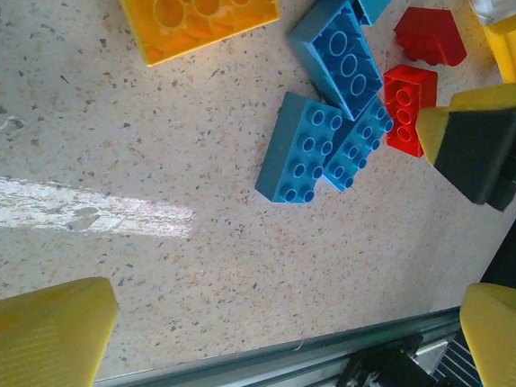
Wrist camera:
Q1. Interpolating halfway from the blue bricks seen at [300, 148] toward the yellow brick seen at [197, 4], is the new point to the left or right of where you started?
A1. Left

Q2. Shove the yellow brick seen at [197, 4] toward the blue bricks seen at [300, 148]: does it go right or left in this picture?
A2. Right

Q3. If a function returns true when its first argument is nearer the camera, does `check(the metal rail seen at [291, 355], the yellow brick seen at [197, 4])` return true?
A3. No

